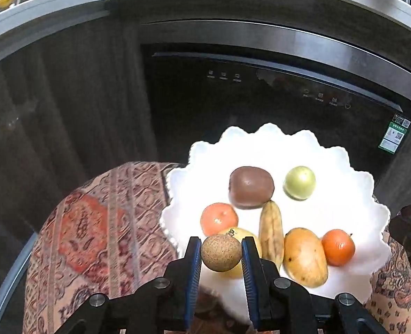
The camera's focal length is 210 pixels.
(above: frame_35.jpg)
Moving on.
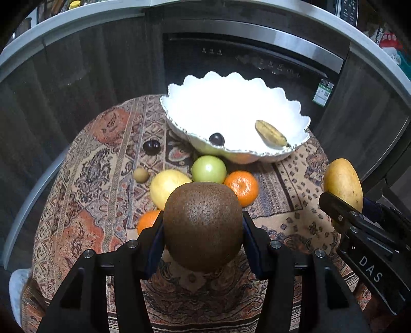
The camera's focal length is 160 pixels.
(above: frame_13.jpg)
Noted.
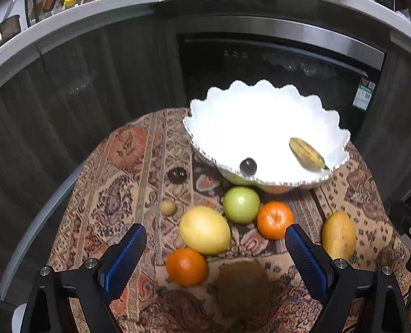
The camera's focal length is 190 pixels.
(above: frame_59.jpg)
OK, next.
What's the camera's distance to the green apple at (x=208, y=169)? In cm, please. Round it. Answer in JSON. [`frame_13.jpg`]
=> {"value_cm": 20}
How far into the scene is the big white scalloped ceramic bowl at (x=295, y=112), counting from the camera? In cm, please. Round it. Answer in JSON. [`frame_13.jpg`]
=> {"value_cm": 28}
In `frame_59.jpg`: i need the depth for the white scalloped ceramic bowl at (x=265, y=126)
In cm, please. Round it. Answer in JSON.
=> {"value_cm": 36}
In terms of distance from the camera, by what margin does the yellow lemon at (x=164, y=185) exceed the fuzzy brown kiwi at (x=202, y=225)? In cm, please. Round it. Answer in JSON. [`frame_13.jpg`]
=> {"value_cm": 9}
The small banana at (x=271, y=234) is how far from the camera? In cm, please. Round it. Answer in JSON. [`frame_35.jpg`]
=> {"value_cm": 23}
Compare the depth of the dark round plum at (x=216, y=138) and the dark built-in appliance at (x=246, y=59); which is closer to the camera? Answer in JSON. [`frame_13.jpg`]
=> {"value": "dark round plum"}
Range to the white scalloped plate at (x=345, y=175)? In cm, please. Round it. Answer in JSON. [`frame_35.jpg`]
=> {"value_cm": 27}
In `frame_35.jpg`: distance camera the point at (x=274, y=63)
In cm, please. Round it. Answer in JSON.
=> {"value_cm": 35}
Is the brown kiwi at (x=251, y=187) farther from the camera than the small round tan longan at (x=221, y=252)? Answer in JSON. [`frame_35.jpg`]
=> {"value": true}
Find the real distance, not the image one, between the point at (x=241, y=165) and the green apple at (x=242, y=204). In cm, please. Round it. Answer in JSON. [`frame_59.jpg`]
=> {"value_cm": 7}
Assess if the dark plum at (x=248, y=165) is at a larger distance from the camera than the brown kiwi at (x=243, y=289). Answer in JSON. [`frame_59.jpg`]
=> {"value": true}
